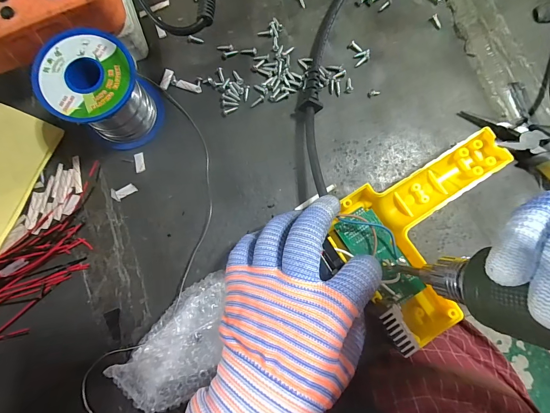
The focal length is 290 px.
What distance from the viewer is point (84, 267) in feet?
0.804

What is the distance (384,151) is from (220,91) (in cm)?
15.5

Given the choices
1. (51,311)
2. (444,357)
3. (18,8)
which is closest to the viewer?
(18,8)

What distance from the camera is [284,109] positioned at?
264 millimetres

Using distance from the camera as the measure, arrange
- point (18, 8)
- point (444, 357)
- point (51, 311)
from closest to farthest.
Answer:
1. point (18, 8)
2. point (51, 311)
3. point (444, 357)

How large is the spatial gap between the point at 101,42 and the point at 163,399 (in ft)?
0.808

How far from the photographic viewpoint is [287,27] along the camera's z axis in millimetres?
275

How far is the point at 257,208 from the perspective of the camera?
0.825 ft

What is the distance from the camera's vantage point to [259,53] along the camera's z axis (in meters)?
0.267

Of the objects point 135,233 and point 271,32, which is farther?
point 271,32

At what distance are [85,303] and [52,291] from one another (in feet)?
0.097

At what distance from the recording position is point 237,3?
280 millimetres

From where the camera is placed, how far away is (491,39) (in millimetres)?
276

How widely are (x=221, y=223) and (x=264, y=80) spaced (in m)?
0.133

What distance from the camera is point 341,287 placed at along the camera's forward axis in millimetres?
171

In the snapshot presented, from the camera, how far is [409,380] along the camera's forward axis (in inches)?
10.07

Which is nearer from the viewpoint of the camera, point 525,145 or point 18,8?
point 18,8

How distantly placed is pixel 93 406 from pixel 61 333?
2.47 inches

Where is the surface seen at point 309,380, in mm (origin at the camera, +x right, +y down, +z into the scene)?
(19, 93, 158)

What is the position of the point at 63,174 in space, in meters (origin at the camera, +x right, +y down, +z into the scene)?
(-0.183, -0.027, 0.253)

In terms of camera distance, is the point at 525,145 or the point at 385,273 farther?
the point at 525,145

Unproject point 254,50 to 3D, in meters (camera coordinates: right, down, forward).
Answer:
(-0.019, -0.141, 0.266)

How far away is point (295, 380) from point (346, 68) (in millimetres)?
251
